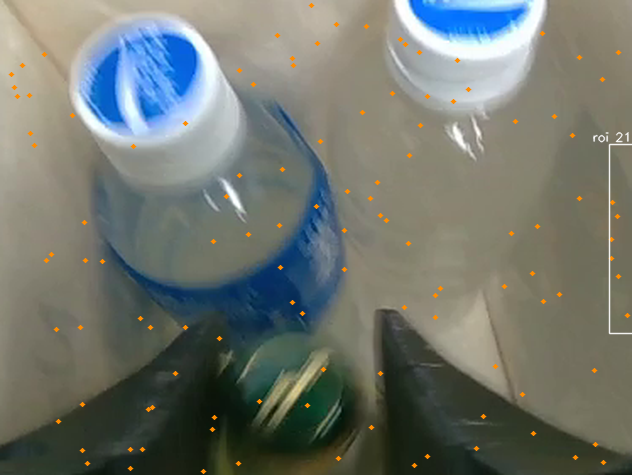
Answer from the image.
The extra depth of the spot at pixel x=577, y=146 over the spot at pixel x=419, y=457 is eight centimetres.
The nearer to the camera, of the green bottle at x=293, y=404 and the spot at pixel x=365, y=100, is the green bottle at x=293, y=404.
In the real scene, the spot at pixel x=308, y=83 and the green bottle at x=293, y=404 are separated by nine centimetres, point to point.
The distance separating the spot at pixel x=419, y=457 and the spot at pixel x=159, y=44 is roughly nine centimetres.
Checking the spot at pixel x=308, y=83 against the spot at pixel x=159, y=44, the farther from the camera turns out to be the spot at pixel x=308, y=83.
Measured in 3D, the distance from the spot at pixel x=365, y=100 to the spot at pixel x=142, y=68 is six centimetres.
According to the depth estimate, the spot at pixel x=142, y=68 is thirteen centimetres from the camera.
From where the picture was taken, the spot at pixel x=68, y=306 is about fifteen centimetres away.
